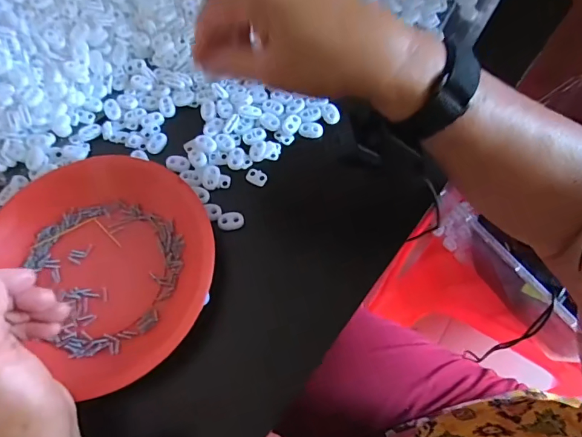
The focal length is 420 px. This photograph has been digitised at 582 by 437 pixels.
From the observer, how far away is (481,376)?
0.415 m

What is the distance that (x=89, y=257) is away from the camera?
35.9cm

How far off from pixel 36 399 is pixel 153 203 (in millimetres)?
183

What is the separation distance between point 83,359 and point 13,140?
22.0 cm

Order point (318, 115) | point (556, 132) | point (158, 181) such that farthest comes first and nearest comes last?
point (318, 115) → point (158, 181) → point (556, 132)

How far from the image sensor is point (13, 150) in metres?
0.393

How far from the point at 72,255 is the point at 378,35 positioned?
0.980ft

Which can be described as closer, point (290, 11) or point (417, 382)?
point (290, 11)

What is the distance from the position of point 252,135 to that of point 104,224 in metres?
0.156

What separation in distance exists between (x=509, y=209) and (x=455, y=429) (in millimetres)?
156

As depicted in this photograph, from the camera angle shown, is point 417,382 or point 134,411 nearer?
point 134,411

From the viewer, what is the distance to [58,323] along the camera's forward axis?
0.287 meters

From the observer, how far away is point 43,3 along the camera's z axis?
416mm

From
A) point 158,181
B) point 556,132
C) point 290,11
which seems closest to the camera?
point 290,11

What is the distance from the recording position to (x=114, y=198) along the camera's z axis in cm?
37.8

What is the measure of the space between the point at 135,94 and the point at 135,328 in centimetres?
23.5

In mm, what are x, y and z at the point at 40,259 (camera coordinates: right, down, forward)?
(-215, 36, 361)

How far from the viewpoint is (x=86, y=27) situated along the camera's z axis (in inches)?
16.61

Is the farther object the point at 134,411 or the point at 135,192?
the point at 135,192

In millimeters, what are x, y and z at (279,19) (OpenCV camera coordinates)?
(-6, -109, 229)

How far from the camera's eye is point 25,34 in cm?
40.7

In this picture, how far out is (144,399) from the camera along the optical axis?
0.329 meters

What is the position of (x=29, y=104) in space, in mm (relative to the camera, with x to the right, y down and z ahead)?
(-246, -108, 396)
